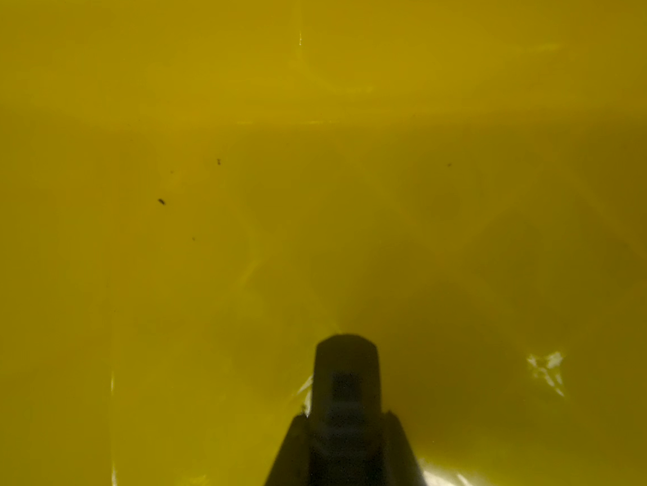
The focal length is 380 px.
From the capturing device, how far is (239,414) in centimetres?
12.9

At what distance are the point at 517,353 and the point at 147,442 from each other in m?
0.123

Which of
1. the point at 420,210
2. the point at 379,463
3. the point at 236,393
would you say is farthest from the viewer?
the point at 236,393

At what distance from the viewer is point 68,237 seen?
0.109 metres

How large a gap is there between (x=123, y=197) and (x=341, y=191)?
68 millimetres

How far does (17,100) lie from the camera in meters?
0.088

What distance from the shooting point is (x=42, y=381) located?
0.362ft

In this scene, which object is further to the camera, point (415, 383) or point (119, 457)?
point (119, 457)

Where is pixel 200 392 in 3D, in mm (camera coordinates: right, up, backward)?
(-40, -46, -131)

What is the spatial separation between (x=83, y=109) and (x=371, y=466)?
0.343 ft

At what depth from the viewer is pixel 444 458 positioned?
113mm

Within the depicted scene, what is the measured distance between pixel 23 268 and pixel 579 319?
0.141 metres

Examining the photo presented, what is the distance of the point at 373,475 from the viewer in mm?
82

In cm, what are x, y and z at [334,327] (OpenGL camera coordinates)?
(0.4, -2.3, -11.4)

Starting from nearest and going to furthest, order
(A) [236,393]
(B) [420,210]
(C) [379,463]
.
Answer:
(C) [379,463], (B) [420,210], (A) [236,393]

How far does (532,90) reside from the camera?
8.2 cm

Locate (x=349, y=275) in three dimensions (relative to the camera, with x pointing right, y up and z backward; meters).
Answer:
(0.008, -0.009, -0.110)

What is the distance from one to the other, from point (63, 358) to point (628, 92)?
0.157m

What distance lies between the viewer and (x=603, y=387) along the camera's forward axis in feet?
0.312

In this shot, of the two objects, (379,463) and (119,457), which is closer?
(379,463)

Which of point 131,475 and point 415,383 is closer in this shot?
point 415,383

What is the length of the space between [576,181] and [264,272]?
0.087 meters

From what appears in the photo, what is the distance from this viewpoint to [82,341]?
119mm
